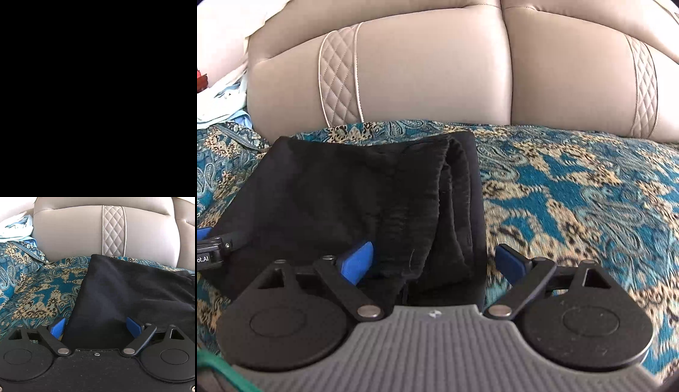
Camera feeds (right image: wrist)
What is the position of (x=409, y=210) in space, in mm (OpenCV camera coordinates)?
(-18, 13, 154)

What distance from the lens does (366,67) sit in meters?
0.362

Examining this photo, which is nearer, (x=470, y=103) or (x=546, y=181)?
(x=546, y=181)

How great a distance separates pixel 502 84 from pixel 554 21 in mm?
193

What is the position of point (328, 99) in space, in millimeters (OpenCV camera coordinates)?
(-216, -186, 389)

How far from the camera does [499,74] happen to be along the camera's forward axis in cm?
36.6

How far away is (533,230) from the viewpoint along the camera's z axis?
0.577ft

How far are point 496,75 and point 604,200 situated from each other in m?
0.294

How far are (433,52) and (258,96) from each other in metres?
0.461

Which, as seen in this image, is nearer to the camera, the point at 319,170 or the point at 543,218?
the point at 543,218

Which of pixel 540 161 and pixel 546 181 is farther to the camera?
pixel 540 161

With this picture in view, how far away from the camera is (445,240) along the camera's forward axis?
0.448ft

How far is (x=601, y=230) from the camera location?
0.534ft

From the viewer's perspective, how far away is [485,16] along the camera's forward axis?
0.332m

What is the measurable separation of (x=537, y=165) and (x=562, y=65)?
0.260 metres

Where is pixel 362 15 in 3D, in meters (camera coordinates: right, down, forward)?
(-0.156, -0.372, 0.349)

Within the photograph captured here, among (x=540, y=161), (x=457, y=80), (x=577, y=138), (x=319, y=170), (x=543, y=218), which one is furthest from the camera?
(x=457, y=80)

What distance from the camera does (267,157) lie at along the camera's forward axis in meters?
0.217

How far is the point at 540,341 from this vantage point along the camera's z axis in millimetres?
41

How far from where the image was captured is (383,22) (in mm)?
342

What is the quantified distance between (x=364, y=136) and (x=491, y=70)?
265 mm

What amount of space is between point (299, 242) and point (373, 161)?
0.097 metres

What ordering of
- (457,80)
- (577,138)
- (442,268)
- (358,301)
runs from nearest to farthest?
(358,301)
(442,268)
(577,138)
(457,80)
